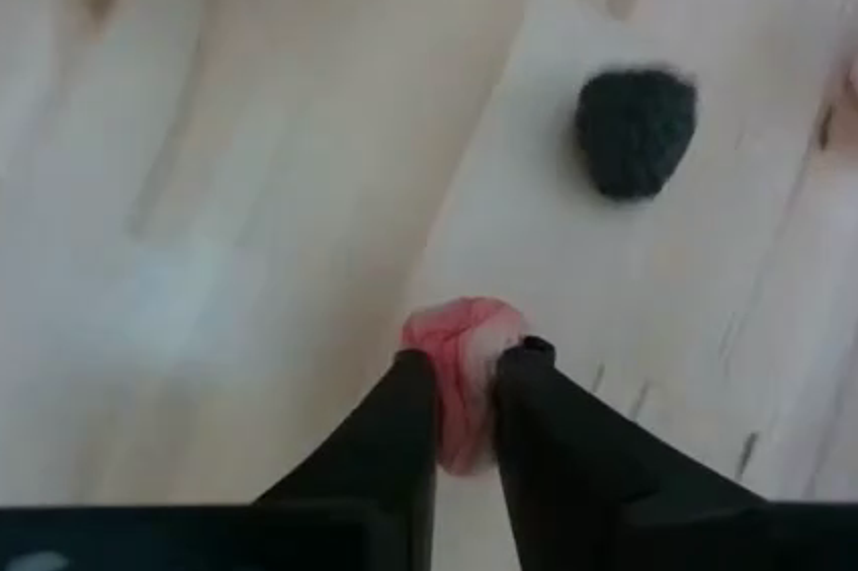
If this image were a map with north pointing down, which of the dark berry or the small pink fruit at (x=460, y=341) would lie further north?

The small pink fruit.

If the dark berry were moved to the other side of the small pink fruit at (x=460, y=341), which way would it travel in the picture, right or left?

Left.

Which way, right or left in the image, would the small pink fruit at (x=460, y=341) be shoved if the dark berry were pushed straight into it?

Left.

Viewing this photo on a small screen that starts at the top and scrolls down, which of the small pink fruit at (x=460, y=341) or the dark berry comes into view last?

The small pink fruit.

